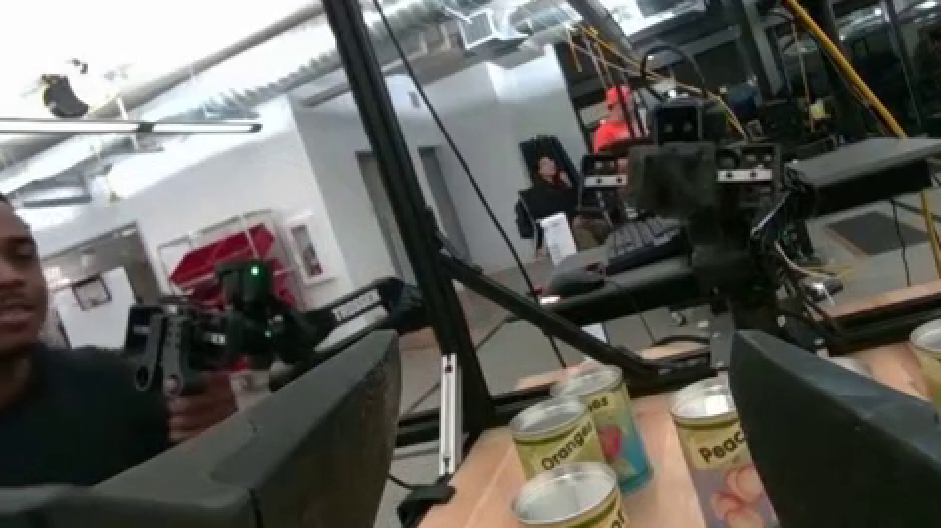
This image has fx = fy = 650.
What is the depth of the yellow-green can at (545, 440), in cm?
51.8
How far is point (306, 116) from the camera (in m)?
5.264
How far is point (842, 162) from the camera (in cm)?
116.0
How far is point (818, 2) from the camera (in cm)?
133.1
